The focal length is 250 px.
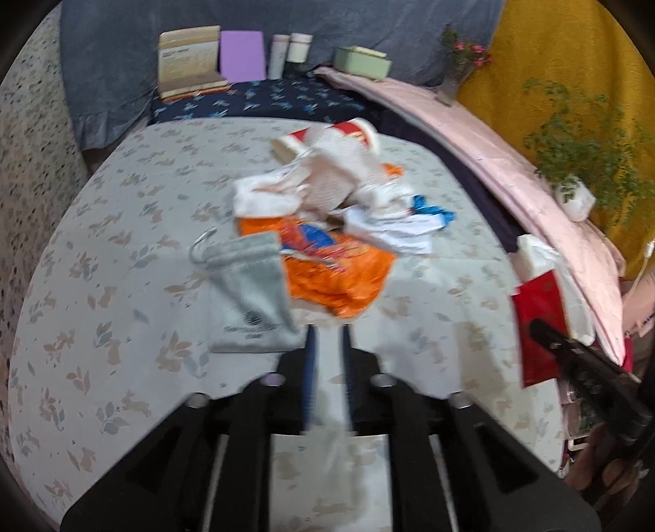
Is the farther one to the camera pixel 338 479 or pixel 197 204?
pixel 197 204

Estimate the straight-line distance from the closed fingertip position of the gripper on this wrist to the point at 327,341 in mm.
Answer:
73

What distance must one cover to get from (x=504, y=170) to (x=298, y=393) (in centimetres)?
74.5

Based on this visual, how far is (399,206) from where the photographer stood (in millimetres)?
247

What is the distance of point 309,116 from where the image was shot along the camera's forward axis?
623mm

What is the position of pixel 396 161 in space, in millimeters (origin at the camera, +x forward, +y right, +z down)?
(416, 123, -187)

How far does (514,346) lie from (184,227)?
399 mm

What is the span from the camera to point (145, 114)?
0.56 meters

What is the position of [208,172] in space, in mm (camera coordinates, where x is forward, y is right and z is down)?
(295, -162, -126)

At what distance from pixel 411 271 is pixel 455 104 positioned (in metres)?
1.25

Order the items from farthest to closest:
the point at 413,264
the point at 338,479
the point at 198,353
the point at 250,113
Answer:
the point at 250,113 > the point at 413,264 > the point at 198,353 > the point at 338,479

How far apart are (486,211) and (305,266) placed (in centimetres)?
63.6

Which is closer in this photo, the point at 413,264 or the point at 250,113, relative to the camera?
the point at 413,264

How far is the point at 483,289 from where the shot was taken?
27.5 centimetres

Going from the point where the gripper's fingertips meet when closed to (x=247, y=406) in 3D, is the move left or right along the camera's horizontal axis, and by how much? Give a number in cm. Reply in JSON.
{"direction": "left", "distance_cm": 2.4}

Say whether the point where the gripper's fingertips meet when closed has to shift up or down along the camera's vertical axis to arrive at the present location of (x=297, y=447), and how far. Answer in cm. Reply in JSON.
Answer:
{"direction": "down", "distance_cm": 9.3}

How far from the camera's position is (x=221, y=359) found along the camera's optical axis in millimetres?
170

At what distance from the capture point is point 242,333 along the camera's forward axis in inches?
7.09

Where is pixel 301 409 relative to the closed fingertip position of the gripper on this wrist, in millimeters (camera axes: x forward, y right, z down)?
(-62, -8, 10)

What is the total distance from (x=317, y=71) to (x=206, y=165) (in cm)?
83.3

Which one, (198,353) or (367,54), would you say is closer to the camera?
(198,353)

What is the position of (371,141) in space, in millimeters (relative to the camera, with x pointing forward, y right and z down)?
(324, 61, -176)

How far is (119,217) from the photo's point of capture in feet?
0.72

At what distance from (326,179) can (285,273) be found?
0.325 ft

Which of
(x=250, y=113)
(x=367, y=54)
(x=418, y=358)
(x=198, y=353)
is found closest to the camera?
(x=198, y=353)

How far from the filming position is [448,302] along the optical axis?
251 mm

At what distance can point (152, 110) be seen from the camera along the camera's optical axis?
1.576 feet
